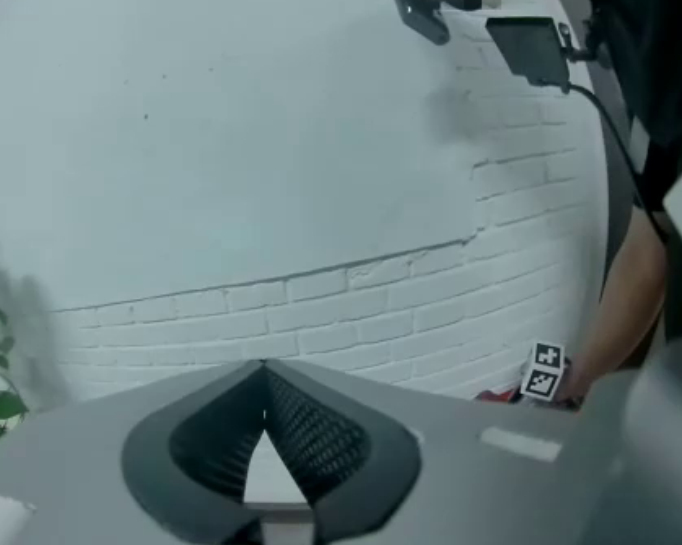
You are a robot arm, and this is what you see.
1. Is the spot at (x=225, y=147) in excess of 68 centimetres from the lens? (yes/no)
No.
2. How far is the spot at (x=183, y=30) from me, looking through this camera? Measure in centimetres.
About 26.3 centimetres.
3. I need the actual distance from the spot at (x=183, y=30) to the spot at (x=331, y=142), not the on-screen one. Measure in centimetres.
About 36.7 centimetres.
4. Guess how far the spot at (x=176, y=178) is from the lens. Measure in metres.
About 0.354 metres.
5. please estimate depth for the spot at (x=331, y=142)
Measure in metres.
About 0.381 metres.
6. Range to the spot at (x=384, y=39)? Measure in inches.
About 13.3 inches.
